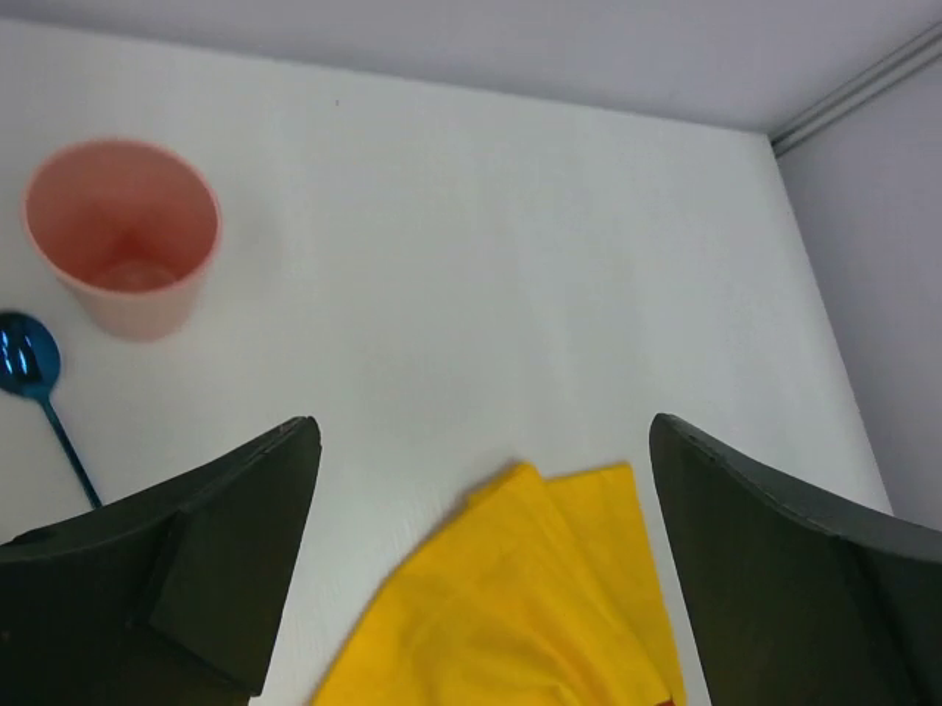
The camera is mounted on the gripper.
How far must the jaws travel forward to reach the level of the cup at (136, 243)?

The gripper's remaining advance to be level with the cup at (136, 243) is 8.0 inches.

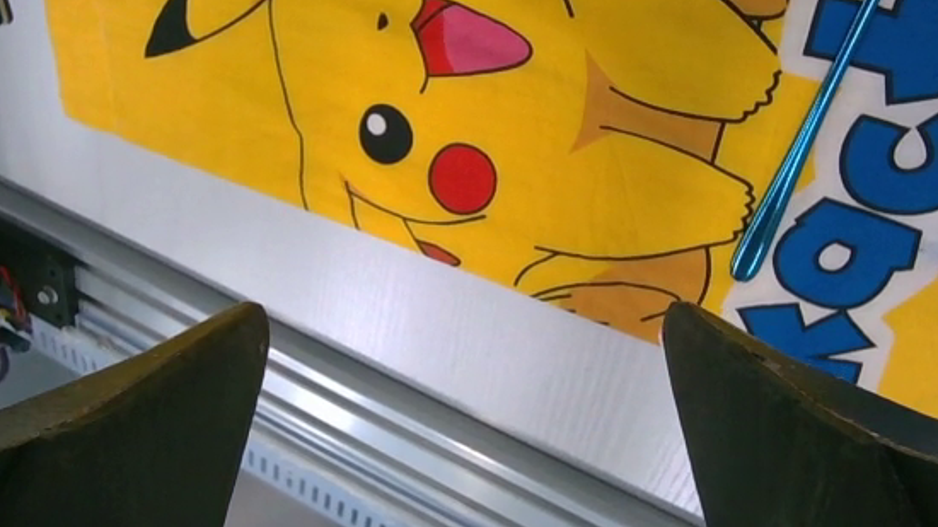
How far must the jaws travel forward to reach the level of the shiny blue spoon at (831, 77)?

The gripper's remaining advance to be level with the shiny blue spoon at (831, 77) is 4.0 inches.

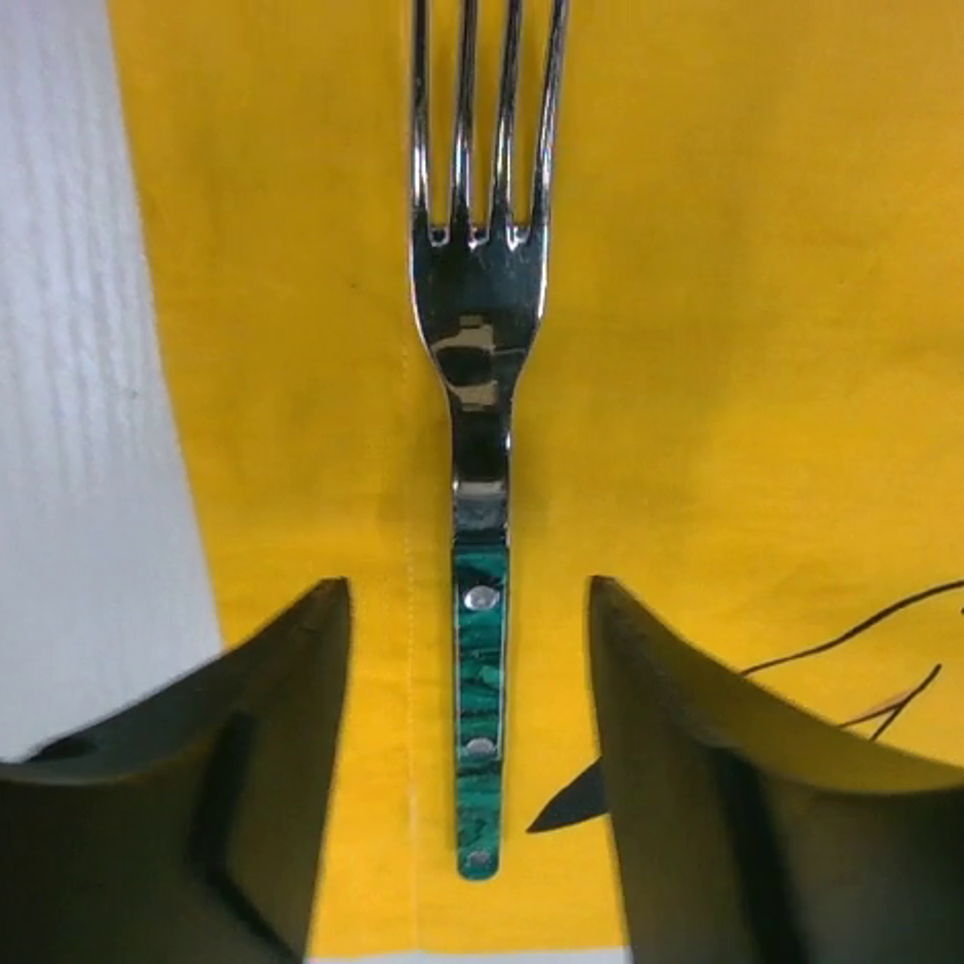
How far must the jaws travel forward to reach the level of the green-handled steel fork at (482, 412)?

The gripper's remaining advance to be level with the green-handled steel fork at (482, 412) is 1.1 inches.

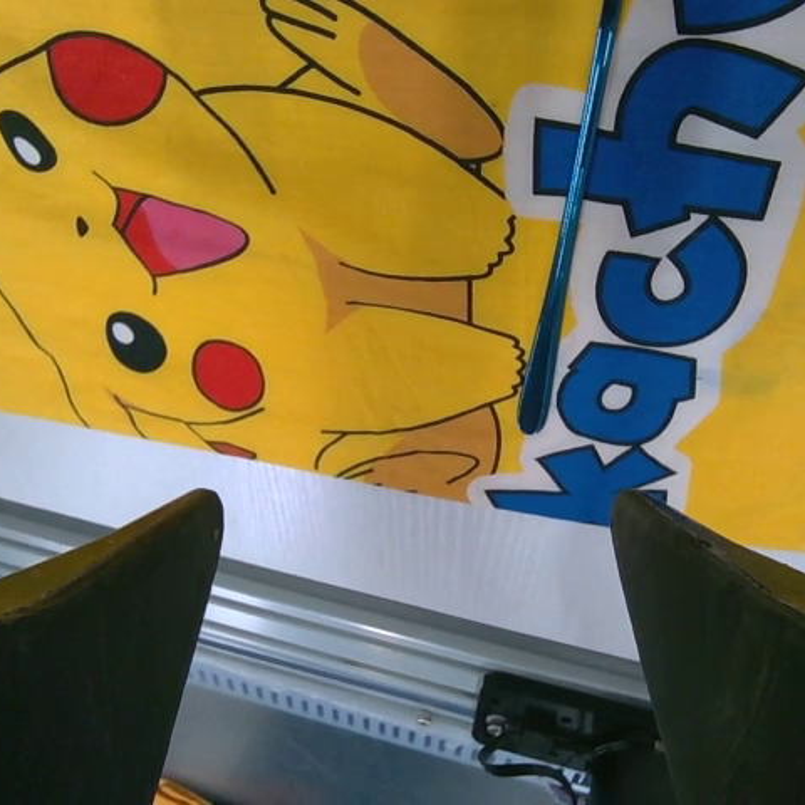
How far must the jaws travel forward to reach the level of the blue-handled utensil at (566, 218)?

The gripper's remaining advance to be level with the blue-handled utensil at (566, 218) is 3.5 inches.

